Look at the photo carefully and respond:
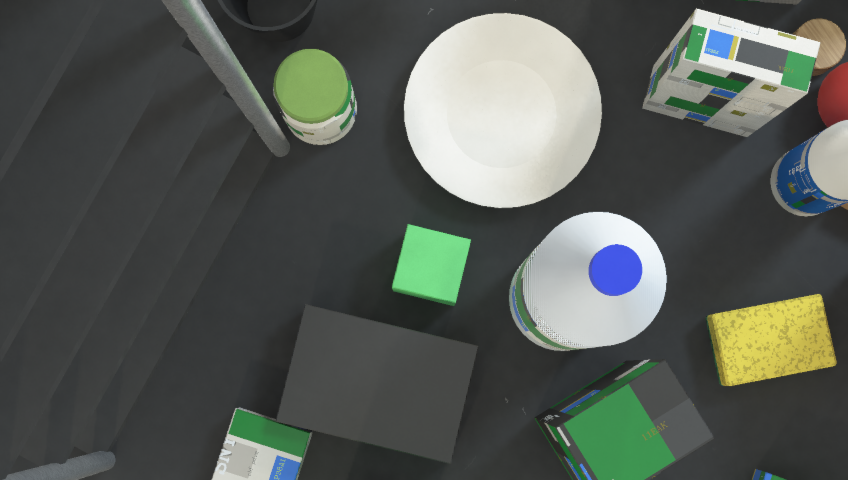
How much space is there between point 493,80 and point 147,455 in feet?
1.400

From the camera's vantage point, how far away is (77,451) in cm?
104.1

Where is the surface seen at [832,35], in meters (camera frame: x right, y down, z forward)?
(0.340, -0.170, 1.048)

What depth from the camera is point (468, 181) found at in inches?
41.30

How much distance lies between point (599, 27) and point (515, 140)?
12.3 centimetres

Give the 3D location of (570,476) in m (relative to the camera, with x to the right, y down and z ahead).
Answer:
(0.120, 0.194, 1.033)

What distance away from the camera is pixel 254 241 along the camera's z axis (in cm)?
105.9

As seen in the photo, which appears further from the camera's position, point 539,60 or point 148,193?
point 539,60

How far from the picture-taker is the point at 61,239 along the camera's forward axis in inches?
25.76

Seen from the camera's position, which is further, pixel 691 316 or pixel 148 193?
pixel 691 316

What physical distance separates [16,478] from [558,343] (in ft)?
1.252

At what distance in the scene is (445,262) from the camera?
1.004 m

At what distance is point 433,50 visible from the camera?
1.054 m

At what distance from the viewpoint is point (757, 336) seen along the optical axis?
40.21 inches

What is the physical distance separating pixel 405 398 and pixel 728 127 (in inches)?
13.82

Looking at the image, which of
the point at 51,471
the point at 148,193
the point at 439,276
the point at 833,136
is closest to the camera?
the point at 148,193

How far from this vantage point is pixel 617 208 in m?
1.060
